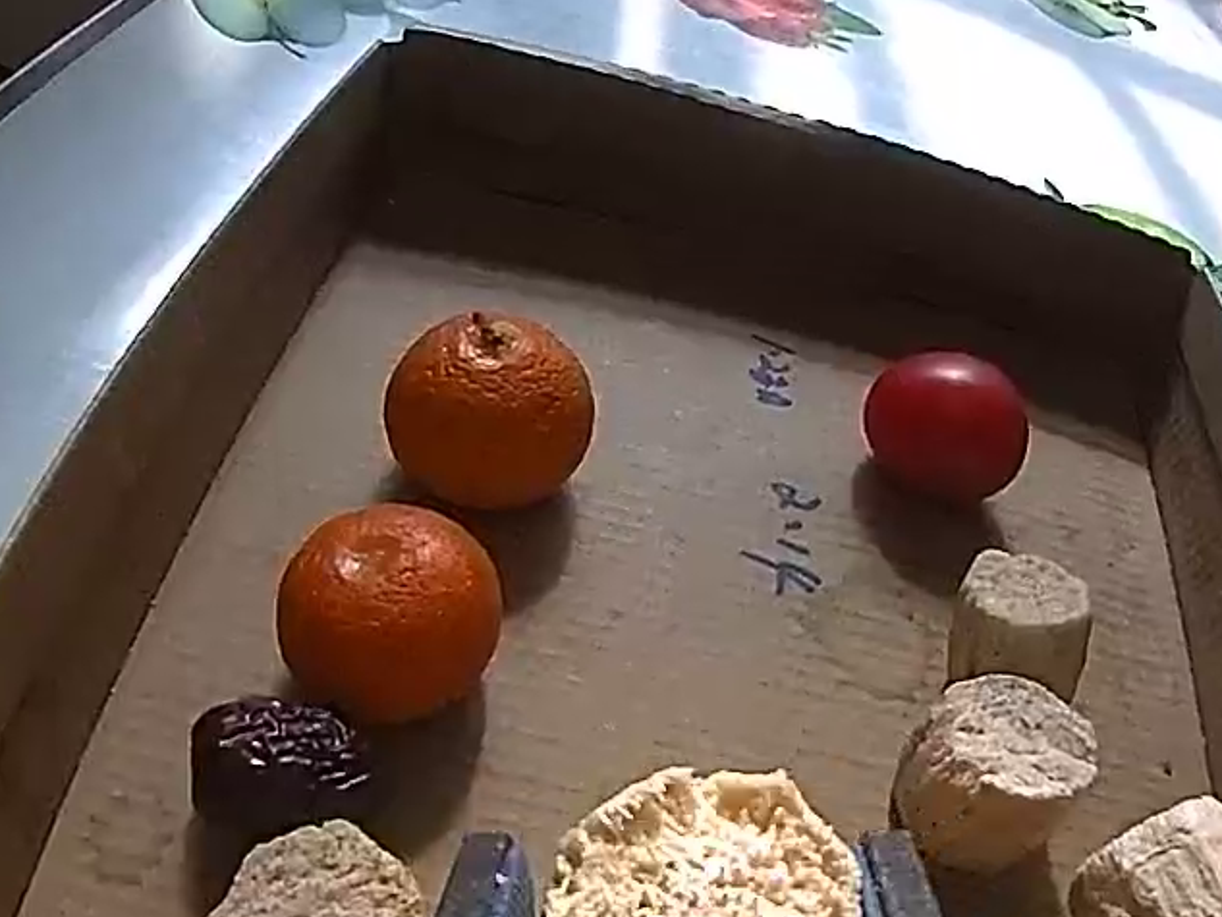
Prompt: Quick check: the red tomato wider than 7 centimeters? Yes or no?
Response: No.

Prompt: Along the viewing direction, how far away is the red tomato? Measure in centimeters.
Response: 22.0

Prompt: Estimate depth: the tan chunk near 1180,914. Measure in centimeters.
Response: 15.4

